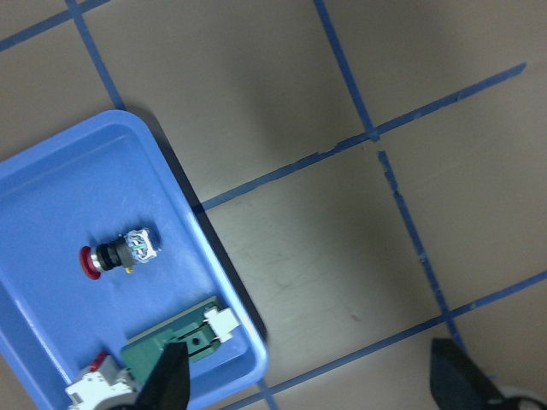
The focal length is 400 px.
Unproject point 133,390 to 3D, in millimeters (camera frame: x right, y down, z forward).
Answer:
(-160, 208, 446)

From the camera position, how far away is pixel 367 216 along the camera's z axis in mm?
453

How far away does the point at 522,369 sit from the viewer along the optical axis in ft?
1.605

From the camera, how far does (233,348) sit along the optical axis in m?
0.470

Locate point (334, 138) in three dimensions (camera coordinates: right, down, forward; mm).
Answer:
(65, -75, 438)

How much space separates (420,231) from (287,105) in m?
0.209

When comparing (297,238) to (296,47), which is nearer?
(296,47)

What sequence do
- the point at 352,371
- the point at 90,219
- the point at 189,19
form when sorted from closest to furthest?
the point at 189,19 < the point at 90,219 < the point at 352,371

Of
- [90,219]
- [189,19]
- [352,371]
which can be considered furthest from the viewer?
[352,371]

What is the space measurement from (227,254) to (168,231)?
0.233 feet

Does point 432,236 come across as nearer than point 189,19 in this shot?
No

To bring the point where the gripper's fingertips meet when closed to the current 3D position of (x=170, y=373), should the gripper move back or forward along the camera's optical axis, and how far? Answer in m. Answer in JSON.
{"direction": "back", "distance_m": 0.037}

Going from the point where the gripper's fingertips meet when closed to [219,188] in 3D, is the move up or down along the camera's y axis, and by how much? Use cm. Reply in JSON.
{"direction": "up", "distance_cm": 7.8}

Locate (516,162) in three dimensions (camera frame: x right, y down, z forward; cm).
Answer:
(27.2, -5.0, 44.8)

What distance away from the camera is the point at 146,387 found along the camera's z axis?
114 mm

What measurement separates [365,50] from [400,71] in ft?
0.145

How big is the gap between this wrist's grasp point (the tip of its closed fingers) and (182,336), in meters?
0.297

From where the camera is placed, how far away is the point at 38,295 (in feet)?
1.488

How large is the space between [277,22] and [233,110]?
102mm

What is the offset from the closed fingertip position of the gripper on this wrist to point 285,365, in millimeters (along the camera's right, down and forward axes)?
(0, 134, 319)

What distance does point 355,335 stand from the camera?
0.475 m

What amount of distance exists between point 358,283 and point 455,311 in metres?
0.124

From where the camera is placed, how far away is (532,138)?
444 millimetres

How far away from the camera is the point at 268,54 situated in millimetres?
421

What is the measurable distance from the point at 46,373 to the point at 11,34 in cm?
37.3

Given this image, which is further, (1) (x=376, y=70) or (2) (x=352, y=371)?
(2) (x=352, y=371)

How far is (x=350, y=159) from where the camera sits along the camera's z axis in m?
0.442
